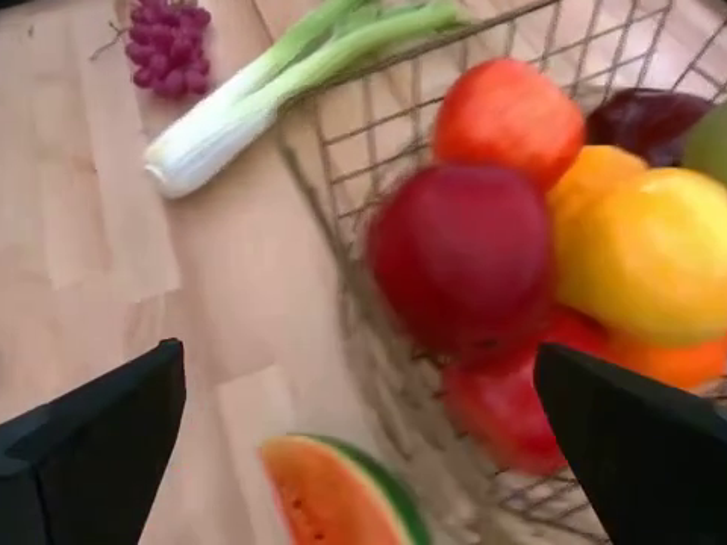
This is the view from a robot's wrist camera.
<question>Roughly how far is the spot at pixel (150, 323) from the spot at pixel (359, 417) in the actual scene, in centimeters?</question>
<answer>It's about 15.5 centimeters.</answer>
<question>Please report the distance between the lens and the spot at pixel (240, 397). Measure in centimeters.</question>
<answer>Close to 30.2 centimeters.</answer>
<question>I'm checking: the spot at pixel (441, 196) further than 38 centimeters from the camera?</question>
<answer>Nope</answer>
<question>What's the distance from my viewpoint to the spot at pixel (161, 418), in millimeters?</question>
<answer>Looks like 88 millimeters.</answer>
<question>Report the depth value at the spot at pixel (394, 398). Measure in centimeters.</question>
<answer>The depth is 29.3 centimeters.</answer>
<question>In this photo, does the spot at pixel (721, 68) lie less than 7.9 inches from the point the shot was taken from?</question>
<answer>Nope</answer>
